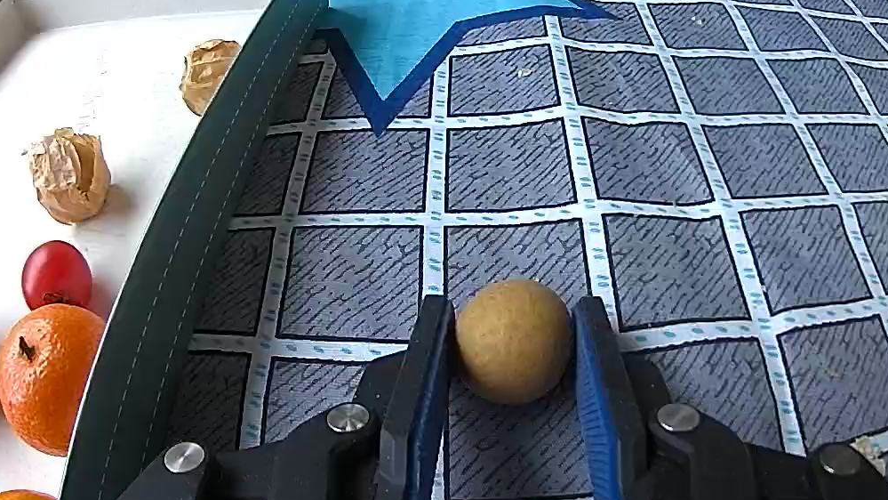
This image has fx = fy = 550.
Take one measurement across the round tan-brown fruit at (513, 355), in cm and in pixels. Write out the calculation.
Actual span: about 2.7 cm
Endpoints: (513, 278), (513, 406)
Apparent span = 406 - 278 = 128 px
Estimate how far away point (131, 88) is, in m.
0.180
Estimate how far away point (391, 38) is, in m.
0.205
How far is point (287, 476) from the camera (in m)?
0.062
